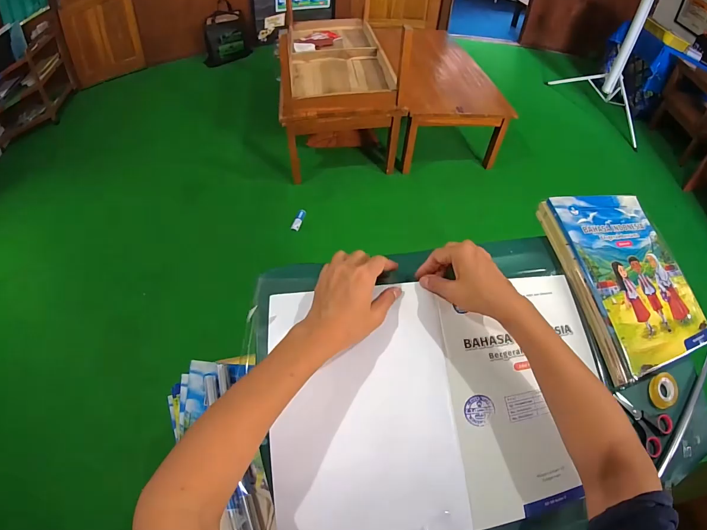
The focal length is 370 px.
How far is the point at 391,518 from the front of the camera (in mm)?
296

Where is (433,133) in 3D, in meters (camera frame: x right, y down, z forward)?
(0.398, -0.677, 1.753)

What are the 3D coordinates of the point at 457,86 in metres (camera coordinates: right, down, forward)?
(0.448, -0.802, 1.448)

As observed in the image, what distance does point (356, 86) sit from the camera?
4.453 ft

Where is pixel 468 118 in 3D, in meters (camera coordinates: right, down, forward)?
(0.441, -0.577, 1.300)

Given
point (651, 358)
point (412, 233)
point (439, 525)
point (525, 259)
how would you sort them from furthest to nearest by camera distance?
point (412, 233) → point (525, 259) → point (651, 358) → point (439, 525)

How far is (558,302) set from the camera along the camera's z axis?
16.76 inches

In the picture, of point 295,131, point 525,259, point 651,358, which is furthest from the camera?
point 295,131

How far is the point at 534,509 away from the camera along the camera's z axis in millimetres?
285

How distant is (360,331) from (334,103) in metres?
1.08

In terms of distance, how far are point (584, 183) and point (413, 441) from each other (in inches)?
69.47

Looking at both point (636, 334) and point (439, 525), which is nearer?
point (439, 525)

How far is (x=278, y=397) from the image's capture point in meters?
0.30

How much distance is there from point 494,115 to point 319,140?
2.518 feet

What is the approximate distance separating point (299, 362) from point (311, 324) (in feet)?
0.14

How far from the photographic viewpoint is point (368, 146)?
65.59 inches

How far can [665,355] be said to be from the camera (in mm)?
339

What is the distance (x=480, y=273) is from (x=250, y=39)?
8.795 feet

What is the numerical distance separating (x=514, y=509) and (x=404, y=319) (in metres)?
0.25

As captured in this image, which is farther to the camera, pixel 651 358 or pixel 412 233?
pixel 412 233

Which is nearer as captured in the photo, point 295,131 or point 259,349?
point 259,349

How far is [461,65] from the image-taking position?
5.099ft

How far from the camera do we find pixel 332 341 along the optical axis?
33.4cm
